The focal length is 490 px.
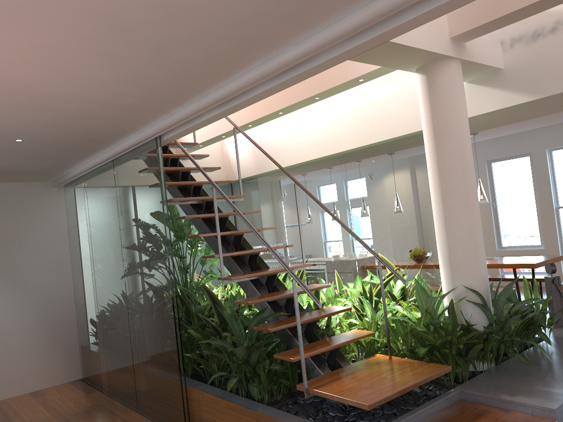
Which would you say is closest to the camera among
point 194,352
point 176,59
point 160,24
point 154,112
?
point 160,24

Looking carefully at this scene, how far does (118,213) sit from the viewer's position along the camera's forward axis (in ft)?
14.5

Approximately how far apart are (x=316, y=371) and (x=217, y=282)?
4.08 metres

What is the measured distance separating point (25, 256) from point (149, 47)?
4260 millimetres

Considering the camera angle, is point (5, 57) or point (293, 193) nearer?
point (5, 57)

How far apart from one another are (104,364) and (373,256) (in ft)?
9.91

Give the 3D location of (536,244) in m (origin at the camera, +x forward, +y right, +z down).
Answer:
(8.53, 4.46, 0.58)

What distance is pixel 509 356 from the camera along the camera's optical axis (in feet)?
12.0

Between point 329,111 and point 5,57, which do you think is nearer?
point 5,57

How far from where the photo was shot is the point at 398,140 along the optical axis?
4.98 metres

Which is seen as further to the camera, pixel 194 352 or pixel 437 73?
pixel 194 352

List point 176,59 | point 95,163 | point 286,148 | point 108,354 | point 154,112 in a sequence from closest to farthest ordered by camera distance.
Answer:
point 176,59
point 154,112
point 95,163
point 108,354
point 286,148

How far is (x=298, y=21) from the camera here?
205cm

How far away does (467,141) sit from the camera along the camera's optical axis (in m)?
3.52

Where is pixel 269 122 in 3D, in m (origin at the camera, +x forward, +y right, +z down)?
(6.36, -0.15, -1.15)

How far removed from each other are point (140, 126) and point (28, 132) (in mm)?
747

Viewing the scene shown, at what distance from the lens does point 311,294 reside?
2788 millimetres

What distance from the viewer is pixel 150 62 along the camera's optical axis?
232 centimetres

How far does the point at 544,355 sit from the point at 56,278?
5021mm

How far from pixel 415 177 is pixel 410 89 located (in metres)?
0.85

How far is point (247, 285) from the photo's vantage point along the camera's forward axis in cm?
376

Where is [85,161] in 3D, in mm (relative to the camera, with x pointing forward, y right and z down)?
(4691, -1886, -479)

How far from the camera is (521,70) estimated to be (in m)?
3.84
